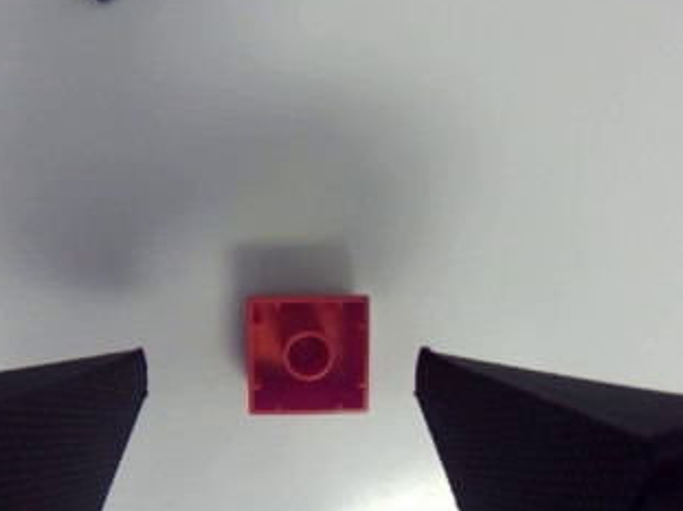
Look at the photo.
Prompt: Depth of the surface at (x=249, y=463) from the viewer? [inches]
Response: 5.8 in

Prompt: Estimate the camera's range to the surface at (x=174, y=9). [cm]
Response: 14.8 cm

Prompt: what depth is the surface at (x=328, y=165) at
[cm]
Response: 15.2 cm

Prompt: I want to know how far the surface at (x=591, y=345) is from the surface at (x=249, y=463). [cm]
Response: 12.3 cm

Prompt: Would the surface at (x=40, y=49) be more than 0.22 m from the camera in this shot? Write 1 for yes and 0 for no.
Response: 0

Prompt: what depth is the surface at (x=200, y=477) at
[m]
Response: 0.145 m

